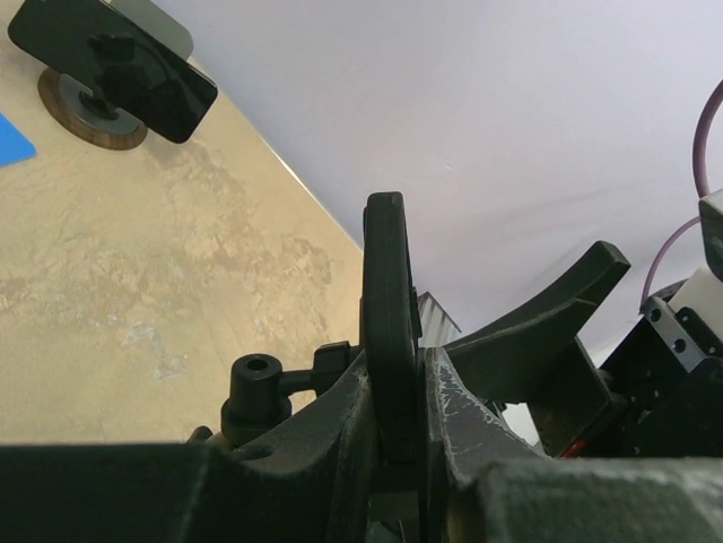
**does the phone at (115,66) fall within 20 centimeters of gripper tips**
no

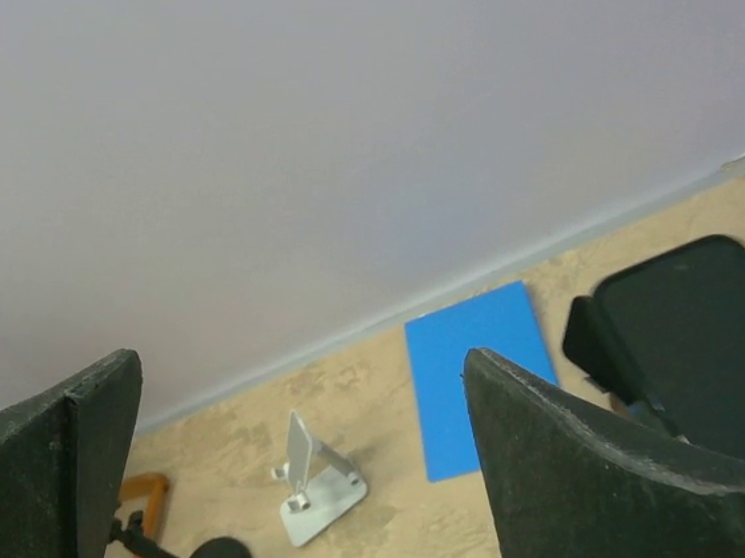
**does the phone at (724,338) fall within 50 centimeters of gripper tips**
yes

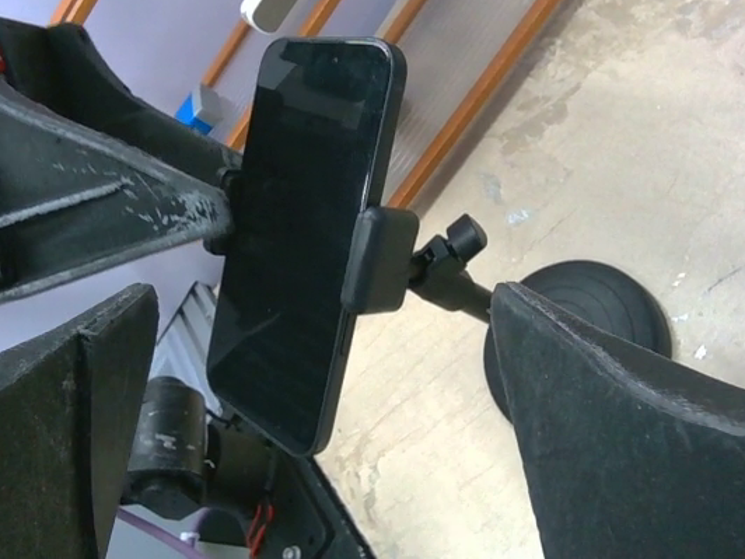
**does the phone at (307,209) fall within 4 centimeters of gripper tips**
no

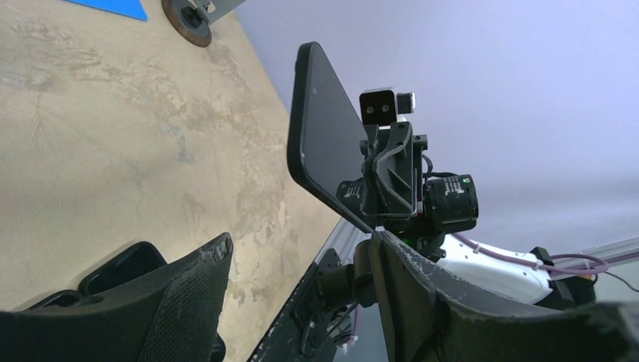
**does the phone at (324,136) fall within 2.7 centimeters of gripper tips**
no

